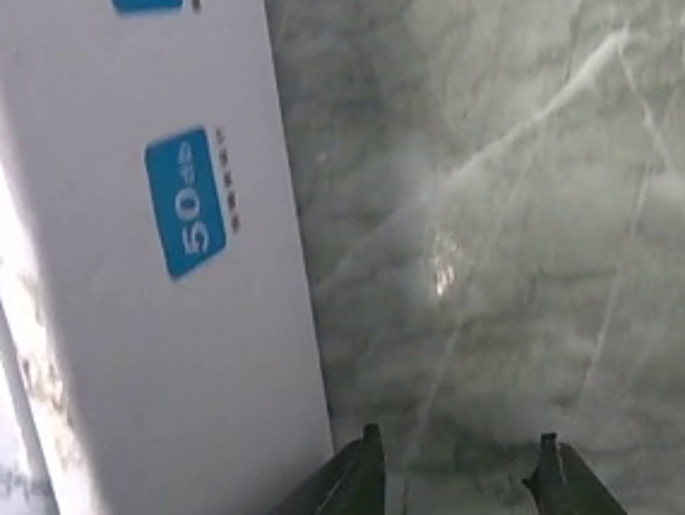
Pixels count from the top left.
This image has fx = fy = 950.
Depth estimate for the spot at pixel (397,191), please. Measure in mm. Depth: 143 millimeters.
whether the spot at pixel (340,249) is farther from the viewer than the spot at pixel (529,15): yes
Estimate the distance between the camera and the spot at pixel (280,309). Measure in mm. Roughly 139 millimeters.
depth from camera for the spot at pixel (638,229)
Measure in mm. Its depth is about 132 millimeters.
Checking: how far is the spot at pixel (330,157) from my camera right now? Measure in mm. 145 millimeters.
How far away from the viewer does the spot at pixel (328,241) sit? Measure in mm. Depth: 149 millimeters.
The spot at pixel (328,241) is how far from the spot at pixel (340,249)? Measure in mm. I'd say 2 millimeters.
